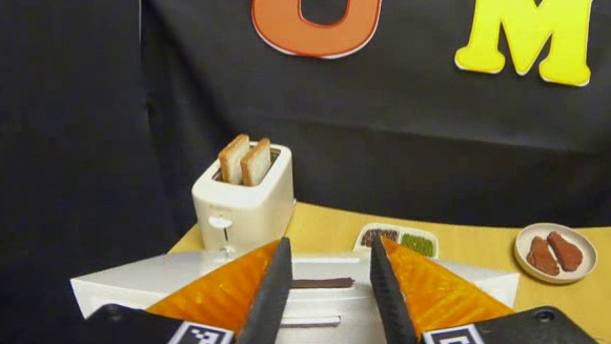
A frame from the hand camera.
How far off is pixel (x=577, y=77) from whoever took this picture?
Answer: 527 mm
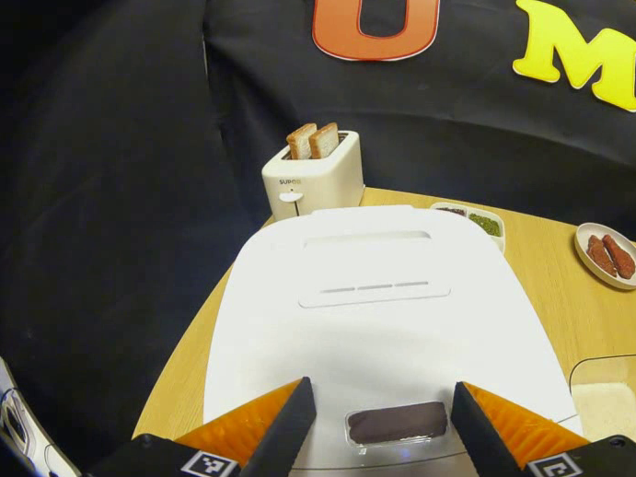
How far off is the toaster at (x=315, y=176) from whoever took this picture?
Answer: 395 mm
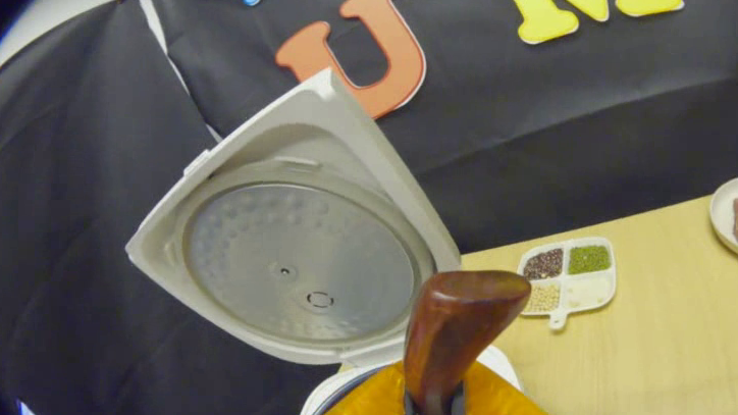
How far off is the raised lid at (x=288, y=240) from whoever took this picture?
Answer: 196 mm
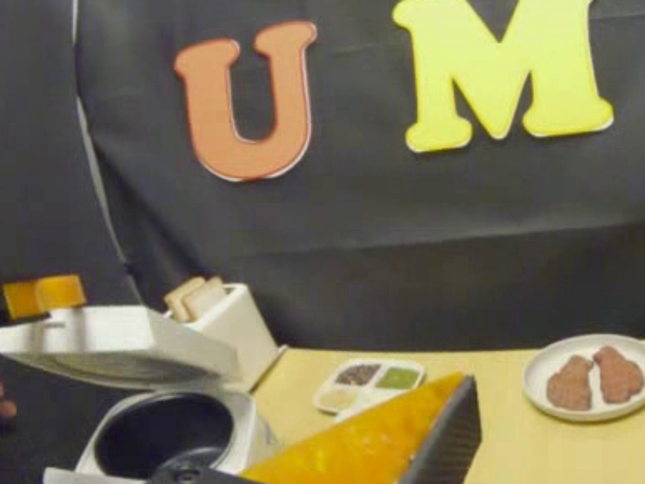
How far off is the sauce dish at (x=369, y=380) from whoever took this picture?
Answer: 831 mm
